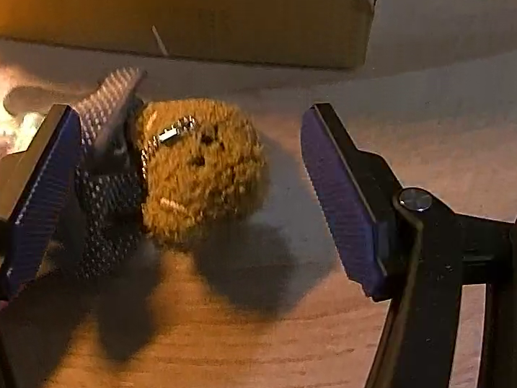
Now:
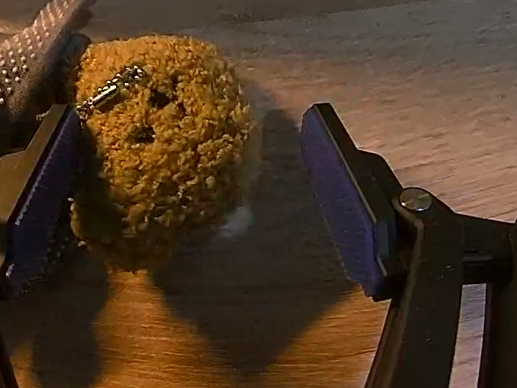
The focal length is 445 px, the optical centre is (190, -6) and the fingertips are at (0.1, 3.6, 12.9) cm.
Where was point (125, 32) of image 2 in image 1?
[172, 95]
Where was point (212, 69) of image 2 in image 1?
[240, 122]
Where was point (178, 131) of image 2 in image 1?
[221, 159]
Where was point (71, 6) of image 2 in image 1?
[133, 77]
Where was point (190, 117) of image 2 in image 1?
[228, 151]
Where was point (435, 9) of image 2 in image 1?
[392, 81]
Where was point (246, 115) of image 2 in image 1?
[262, 151]
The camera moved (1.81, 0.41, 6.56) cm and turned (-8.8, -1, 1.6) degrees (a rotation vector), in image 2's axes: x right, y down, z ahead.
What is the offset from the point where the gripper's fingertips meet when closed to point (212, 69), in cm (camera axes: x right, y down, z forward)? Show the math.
Match in image 1: (240, 122)
Lens distortion: small
Without the rotation = (240, 122) rotated by (8.8, 1, -1.6) degrees = (249, 49)
Shift in x = 249 - 212 = 37 px
Pixels from centre = 249 - 190 = 59 px
Depth = (focal length · move right - pixels from centre · move ahead) / shift = (445 · 1.81 - 59 · 6.56) / 37 = (805.45 - 387.04) / 37 = 418.41 / 37 = 11.3 cm
Right of the camera = (x - centre x) · depth / focal length = (212 - 190) · 11.3 / 445 = 0.6 cm
Down from the camera = (y - centre y) · depth / focal length = (69 - (-6)) · 11.3 / 445 = 1.9 cm
Offset = (right, down, depth) - fingertips = (0.6, 1.9, 11.3) - (0.1, 3.6, 12.9) = (0.5, -1.7, -1.6) cm
Between the fingers? no
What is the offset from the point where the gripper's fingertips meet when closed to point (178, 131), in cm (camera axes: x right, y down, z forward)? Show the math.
Match in image 1: (221, 159)
Lens distortion: small
Without the rotation = (221, 159) rotated by (8.8, 1, -1.6) degrees = (231, 84)
Shift in x = 231 - 178 = 53 px
Pixels from centre = 231 - 190 = 41 px
Depth = (focal length · move right - pixels from centre · move ahead) / shift = (445 · 1.81 - 41 · 6.56) / 53 = (805.45 - 268.96) / 53 = 536.49 / 53 = 10.1 cm
Right of the camera = (x - centre x) · depth / focal length = (178 - 190) · 10.1 / 445 = -0.3 cm
Down from the camera = (y - centre y) · depth / focal length = (131 - (-6)) · 10.1 / 445 = 3.1 cm
Offset = (right, down, depth) - fingertips = (-0.3, 3.1, 10.1) - (0.1, 3.6, 12.9) = (-0.4, -0.5, -2.8) cm
Between the fingers? maybe
